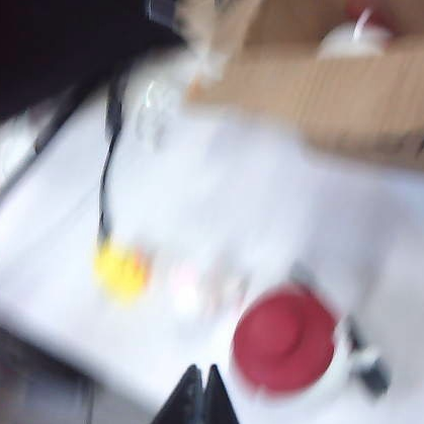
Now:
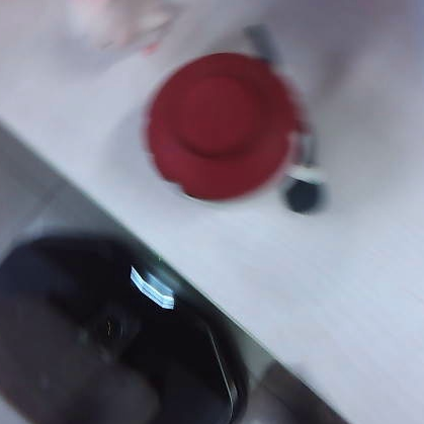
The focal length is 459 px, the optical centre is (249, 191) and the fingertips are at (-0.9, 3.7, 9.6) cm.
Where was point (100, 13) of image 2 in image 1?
[195, 294]
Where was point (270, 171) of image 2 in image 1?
[328, 359]
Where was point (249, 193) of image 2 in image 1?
[319, 379]
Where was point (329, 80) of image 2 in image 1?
[368, 289]
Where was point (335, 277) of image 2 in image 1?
out of view
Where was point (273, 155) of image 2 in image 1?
[324, 343]
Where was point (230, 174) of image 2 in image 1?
[296, 366]
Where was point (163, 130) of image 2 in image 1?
[244, 351]
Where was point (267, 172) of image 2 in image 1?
[326, 361]
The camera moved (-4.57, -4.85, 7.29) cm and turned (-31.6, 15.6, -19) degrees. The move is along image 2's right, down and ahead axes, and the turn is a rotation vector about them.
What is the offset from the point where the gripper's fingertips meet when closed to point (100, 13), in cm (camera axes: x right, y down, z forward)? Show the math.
Match in image 1: (195, 294)
Lens distortion: small
Corrected for the turn = (195, 294) rotated by (31.6, -15.6, 19) degrees = (65, -16)
Shift in x = 65 - 100 = -35 px
Pixels from centre = 65 - 249 = -184 px
Depth = (focal length × move right - pixels from centre × move ahead) / shift = (459 × (-4.57) - (-184) × 7.29) / (-35) = (-2097.63 - (-1341.36)) / (-35) = -756.27 / (-35) = 21.6 cm
Right of the camera = (x - centre x) × depth / focal length = (100 - 249) × 21.6 / 459 = -7.0 cm
Down from the camera = (y - centre y) × depth / focal length = (13 - 191) × 21.6 / 459 = -8.4 cm
Offset = (right, down, depth) - fingertips = (-7.0, -8.4, 21.6) - (-0.9, 3.7, 9.6) = (-6.1, -12.1, 12.0) cm
Between the fingers? no
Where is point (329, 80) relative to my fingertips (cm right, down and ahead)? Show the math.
Match in image 1: (368, 289)
Lens distortion: small
Corrected for the turn = (368, 289) rotated by (31.6, -15.6, 19) degrees = (246, 45)
Shift in x = 246 - 329 = -83 px
Pixels from centre = 246 - 249 = -3 px
Depth = (focal length × move right - pixels from centre × move ahead) / shift = (459 × (-4.57) - (-3) × 7.29) / (-83) = (-2097.63 - (-21.87)) / (-83) = -2075.76 / (-83) = 25.0 cm
Right of the camera = (x - centre x) × depth / focal length = (329 - 249) × 25.0 / 459 = 4.4 cm
Down from the camera = (y - centre y) × depth / focal length = (80 - 191) × 25.0 / 459 = -6.0 cm
Offset = (right, down, depth) - fingertips = (4.4, -6.0, 25.0) - (-0.9, 3.7, 9.6) = (5.3, -9.7, 15.4) cm
Between the fingers? no
